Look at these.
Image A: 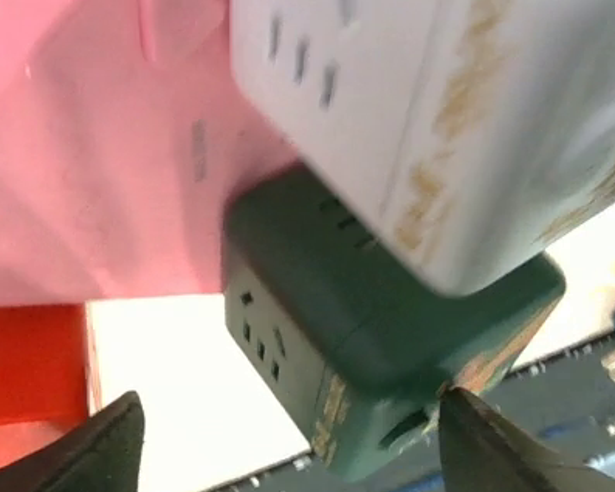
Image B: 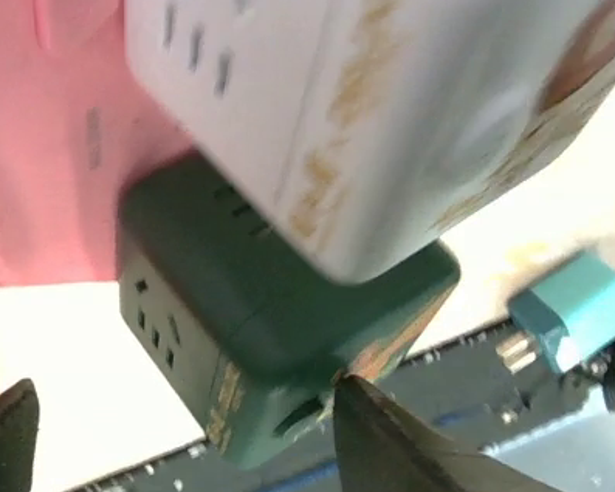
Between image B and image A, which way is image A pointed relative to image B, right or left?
left
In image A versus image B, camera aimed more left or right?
left
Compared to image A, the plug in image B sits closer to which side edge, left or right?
left
